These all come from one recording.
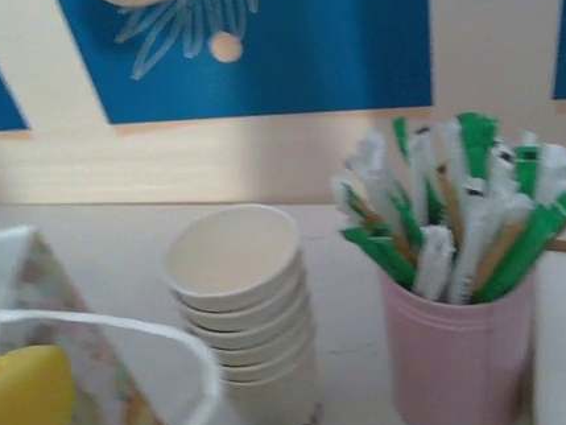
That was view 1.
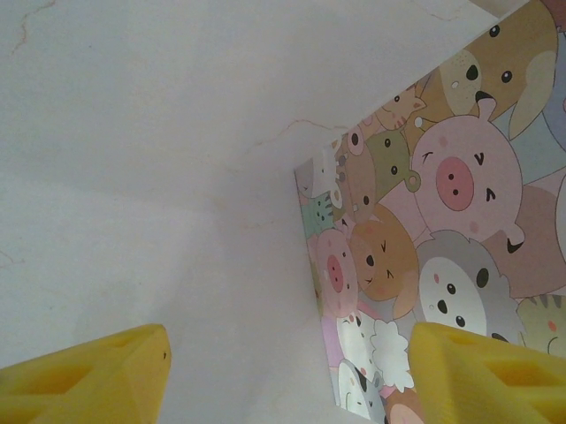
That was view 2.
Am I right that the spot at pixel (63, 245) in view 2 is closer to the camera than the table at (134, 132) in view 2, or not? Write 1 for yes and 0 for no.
1
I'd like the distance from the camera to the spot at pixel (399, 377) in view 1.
Somewhere near 0.388m.
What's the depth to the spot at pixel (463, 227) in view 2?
Looks like 0.167m.
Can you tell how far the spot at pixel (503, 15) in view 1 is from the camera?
Roughly 0.489m from the viewpoint.
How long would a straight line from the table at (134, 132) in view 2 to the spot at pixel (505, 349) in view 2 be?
About 0.268m apart.
